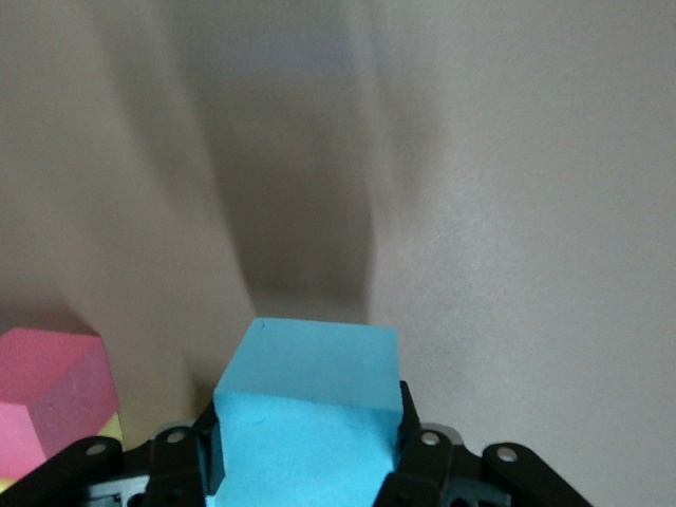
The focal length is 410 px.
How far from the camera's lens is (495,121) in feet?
0.595

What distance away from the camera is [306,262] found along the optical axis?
8.65 inches

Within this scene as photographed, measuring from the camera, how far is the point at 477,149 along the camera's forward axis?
187 millimetres

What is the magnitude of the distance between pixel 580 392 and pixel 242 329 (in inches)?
7.87

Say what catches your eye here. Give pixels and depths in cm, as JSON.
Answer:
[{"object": "held block", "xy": [306, 412], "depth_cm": 12.4}, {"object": "red block", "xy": [48, 396], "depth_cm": 21.8}]

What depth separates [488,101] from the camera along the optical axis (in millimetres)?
179

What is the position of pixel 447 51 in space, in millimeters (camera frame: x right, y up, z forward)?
(45, 88, 172)

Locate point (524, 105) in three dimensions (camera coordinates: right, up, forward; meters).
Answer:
(0.080, 0.067, 0.177)

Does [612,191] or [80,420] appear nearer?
[612,191]

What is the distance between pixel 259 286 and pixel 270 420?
111 millimetres

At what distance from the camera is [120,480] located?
102 mm

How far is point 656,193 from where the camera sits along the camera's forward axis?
0.186 m

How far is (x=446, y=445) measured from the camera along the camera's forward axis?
0.368 feet

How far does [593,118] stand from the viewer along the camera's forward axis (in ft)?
0.579

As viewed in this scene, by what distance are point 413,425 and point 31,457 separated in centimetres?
22.0

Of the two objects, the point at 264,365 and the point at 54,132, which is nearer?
the point at 264,365

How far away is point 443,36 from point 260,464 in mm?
178
